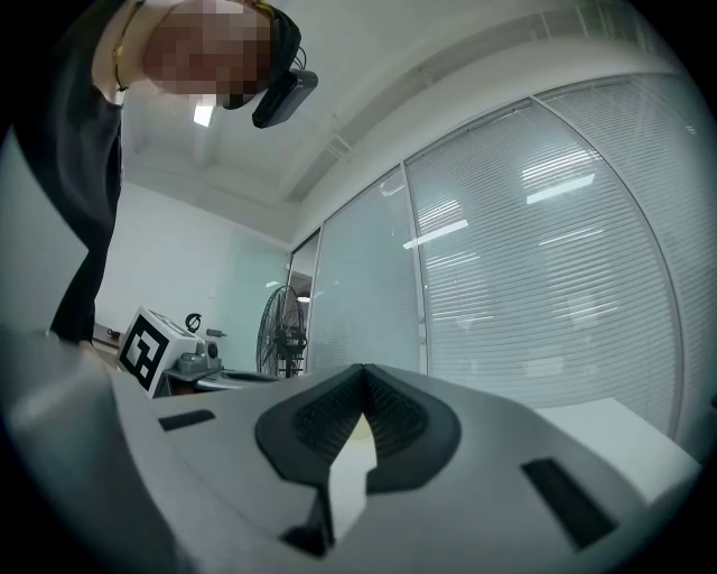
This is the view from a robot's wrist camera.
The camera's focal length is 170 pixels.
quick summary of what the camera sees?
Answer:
A fisheye gripper view of a white room with a person in black leaning in at the left, a fan and a marker box in the background, and glass partitions with blinds on the right.
Depth order question: does the surface at <248, 185> come after the standing fan @ <280, 331> going away from the camera? (yes/no)
Answer:
Yes.
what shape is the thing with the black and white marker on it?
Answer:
Cube-like box
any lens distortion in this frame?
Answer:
Yes, it has strong fisheye distortion with dark, vignetted corners.
